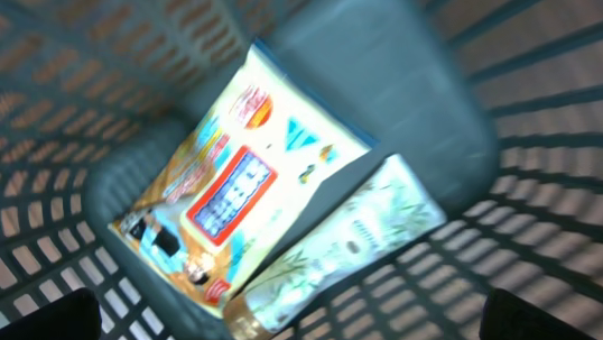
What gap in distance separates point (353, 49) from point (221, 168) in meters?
0.161

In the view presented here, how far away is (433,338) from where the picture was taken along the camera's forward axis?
0.253 ft

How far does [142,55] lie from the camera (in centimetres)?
21.9

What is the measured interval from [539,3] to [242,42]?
203 millimetres

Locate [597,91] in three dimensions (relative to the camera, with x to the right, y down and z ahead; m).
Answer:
(0.175, -0.046, 0.224)

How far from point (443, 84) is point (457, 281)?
17.4 cm

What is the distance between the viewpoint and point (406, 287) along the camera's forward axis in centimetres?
29.2

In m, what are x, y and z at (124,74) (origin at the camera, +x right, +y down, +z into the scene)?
(-0.112, -0.060, 0.226)

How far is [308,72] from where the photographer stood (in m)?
0.337

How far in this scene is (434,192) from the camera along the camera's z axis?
0.345m

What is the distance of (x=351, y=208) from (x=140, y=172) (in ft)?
0.656

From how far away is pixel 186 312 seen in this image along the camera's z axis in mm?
351

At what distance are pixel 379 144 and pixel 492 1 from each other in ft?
0.459

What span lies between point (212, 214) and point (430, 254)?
19.0 centimetres

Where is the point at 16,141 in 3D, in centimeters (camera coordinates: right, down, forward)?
(-17.3, -1.7, 21.1)

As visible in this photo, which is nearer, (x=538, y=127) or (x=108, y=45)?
(x=108, y=45)

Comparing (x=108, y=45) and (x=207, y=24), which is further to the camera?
(x=207, y=24)

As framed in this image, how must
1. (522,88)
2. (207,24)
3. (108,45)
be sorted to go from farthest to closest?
(522,88)
(207,24)
(108,45)

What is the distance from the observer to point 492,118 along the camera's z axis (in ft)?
1.064

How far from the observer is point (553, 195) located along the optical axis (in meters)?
0.271

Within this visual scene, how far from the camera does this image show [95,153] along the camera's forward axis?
302mm

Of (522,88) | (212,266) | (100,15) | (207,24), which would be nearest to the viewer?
(100,15)
